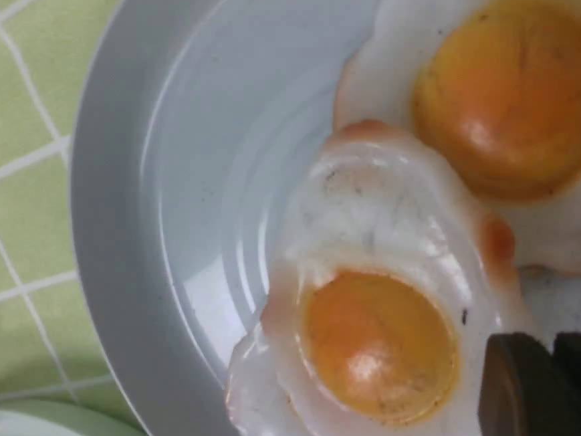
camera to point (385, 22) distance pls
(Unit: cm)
About 13.1 centimetres
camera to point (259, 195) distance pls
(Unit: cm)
About 16.2 centimetres
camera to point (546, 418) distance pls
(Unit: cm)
About 7.7 centimetres
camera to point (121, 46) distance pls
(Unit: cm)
About 14.5 centimetres
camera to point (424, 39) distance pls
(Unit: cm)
About 12.8 centimetres
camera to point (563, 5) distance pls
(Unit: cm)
About 11.5 centimetres
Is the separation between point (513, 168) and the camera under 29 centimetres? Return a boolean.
True
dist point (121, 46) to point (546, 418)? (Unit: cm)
About 12.0 centimetres
